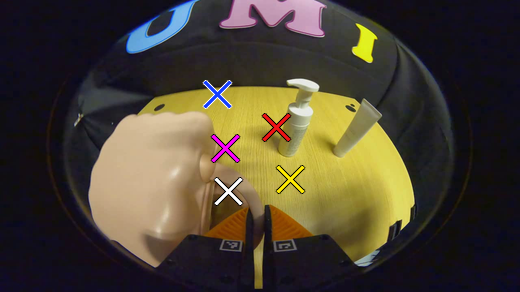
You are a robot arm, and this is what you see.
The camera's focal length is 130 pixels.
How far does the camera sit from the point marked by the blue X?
45.5cm
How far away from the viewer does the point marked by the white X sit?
17.6cm
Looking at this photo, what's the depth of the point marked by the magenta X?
29.9cm
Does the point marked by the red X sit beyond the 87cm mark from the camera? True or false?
False
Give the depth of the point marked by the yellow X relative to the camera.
25.9cm
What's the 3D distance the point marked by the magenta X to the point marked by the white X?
14.7cm
